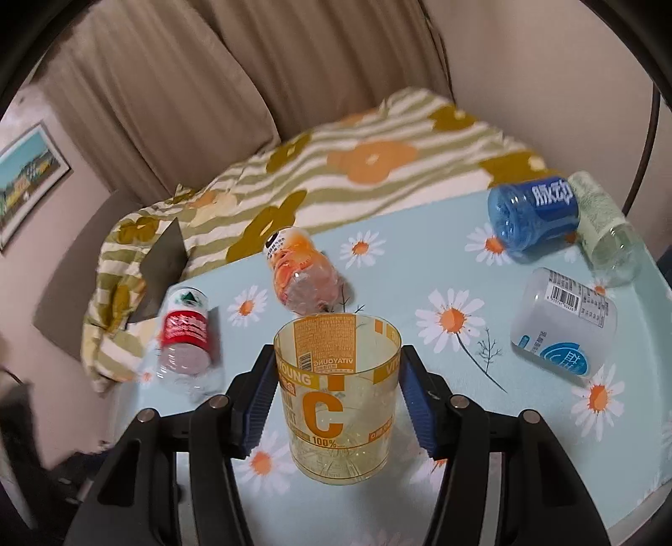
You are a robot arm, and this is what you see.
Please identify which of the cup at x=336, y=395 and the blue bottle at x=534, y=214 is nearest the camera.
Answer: cup
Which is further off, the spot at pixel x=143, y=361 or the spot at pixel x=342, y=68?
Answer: spot at pixel x=342, y=68
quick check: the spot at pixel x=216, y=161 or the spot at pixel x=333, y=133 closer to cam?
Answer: spot at pixel x=333, y=133
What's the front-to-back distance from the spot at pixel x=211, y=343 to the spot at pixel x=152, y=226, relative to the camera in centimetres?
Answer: 68.5
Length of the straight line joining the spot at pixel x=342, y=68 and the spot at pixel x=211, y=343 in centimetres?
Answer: 143.3
